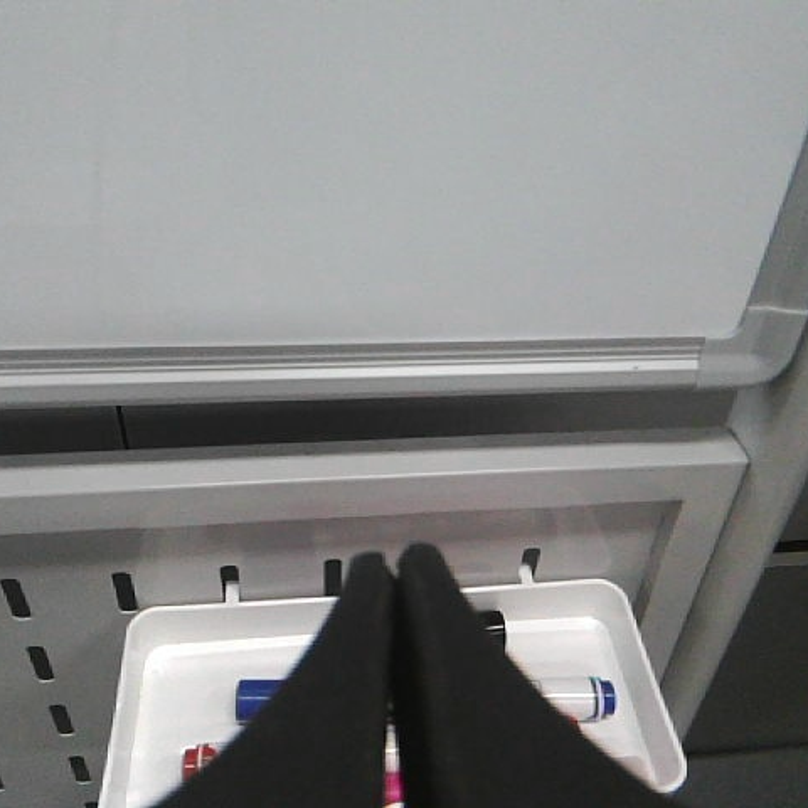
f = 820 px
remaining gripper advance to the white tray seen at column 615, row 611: 220 millimeters
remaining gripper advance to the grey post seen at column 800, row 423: 188 millimeters
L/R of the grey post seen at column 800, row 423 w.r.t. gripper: right
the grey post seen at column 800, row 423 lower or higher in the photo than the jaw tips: higher
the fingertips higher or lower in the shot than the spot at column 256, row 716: higher
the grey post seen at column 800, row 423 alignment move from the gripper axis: 153 millimeters to the right, 52 millimeters down
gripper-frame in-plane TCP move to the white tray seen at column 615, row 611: 101 millimeters to the right, 160 millimeters down
